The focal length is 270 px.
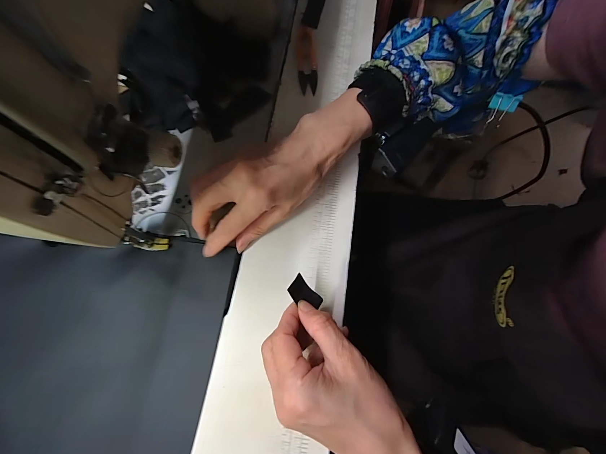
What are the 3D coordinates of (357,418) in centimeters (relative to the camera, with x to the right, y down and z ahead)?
(3.3, 11.7, 16.7)

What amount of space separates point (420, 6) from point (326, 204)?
841 mm

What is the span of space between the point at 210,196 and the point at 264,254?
81 mm

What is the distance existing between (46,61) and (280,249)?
0.209 metres

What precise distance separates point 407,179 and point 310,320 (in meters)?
0.674

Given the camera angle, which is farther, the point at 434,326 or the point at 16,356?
the point at 434,326

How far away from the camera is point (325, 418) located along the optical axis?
0.552ft

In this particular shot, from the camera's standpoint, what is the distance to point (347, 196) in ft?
0.982

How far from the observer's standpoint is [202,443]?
233 millimetres

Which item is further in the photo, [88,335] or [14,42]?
[88,335]

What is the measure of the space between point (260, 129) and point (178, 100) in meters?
0.105

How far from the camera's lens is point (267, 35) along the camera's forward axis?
1.165 feet

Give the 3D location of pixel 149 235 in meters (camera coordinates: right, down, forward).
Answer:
(-0.158, 0.008, 0.282)

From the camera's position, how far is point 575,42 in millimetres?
204

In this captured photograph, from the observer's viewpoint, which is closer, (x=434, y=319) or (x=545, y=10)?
(x=545, y=10)

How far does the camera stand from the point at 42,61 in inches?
4.25

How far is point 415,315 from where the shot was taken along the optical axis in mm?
467

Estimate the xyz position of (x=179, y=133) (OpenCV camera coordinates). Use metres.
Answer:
(-0.148, -0.111, 0.325)

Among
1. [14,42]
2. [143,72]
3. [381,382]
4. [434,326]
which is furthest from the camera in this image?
[434,326]

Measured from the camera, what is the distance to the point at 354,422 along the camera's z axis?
6.56 inches

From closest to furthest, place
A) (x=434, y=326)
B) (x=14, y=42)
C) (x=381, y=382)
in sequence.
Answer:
(x=14, y=42) → (x=381, y=382) → (x=434, y=326)

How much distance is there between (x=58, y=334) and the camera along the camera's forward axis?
26.1 centimetres
